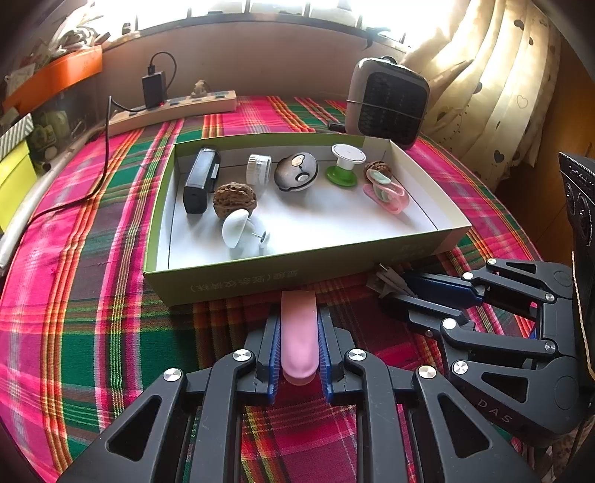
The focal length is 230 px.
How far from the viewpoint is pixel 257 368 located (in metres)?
0.074

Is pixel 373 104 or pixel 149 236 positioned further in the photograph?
pixel 373 104

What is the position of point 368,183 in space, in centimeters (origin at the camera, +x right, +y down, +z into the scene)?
(7.5, -7.3, 22.7)

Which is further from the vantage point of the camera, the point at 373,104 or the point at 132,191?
the point at 373,104

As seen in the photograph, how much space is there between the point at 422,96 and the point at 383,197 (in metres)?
0.192

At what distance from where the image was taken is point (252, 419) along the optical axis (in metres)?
0.091

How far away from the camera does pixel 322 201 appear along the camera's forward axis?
0.197m

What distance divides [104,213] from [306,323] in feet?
0.682

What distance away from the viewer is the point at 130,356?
3.82 inches

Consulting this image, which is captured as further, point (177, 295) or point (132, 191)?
point (132, 191)

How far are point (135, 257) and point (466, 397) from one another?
0.692 ft

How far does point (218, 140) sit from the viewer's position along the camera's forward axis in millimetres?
187

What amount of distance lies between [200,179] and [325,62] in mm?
508

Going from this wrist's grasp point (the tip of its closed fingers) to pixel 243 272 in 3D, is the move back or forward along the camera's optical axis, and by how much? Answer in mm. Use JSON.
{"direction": "back", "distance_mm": 18}

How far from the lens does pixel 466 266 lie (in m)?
0.177

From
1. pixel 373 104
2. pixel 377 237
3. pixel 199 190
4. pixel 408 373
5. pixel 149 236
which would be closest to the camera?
pixel 408 373

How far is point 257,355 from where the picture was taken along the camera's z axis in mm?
81

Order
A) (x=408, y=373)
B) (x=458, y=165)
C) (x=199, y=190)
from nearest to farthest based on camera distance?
1. (x=408, y=373)
2. (x=199, y=190)
3. (x=458, y=165)

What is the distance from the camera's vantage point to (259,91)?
0.454 meters

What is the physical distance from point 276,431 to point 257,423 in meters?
0.010

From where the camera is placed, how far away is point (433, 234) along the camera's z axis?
141 mm

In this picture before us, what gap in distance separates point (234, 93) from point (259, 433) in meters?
0.470

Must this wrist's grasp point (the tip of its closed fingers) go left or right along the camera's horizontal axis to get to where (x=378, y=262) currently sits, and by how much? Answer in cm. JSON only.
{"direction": "right", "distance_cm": 5.5}

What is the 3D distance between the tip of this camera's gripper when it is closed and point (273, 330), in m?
0.037

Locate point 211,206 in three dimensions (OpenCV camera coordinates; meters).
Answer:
(-0.070, -0.037, 0.175)

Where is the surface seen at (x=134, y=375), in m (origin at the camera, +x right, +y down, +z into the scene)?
(-0.092, 0.070, 0.091)

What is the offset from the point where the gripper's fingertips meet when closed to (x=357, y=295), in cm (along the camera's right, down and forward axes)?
(3.9, -0.7, 1.4)
